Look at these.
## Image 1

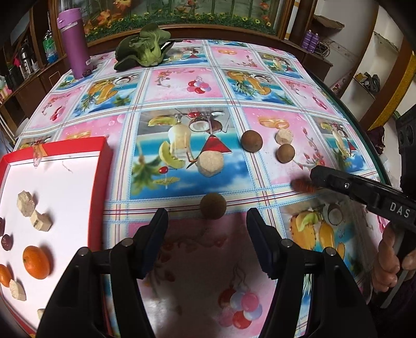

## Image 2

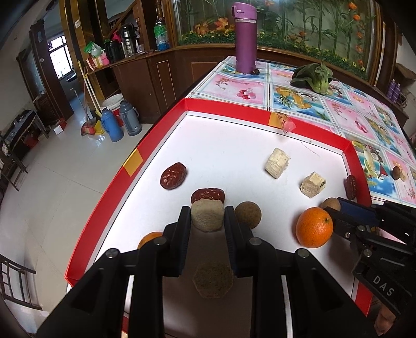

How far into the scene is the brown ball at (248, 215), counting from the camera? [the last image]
113 mm from the camera.
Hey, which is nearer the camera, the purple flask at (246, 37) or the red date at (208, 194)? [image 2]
The red date is nearer.
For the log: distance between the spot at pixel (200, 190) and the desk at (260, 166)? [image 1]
That's roughly 70 mm.
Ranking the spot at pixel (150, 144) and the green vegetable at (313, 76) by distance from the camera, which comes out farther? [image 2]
The farther one is the green vegetable at (313, 76).
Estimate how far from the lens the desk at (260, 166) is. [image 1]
165 mm from the camera.
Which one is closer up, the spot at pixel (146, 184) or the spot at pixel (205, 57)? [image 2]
The spot at pixel (146, 184) is the nearer one.
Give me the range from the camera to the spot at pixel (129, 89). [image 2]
1224 mm from the camera.
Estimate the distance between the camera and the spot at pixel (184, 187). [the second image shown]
That's 148 mm.
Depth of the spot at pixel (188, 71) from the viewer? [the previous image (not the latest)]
Depth: 264 mm.
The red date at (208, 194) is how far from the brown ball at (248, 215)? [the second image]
Around 35 mm, point to point.
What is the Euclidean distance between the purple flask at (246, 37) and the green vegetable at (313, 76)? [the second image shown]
It comes to 197 mm.
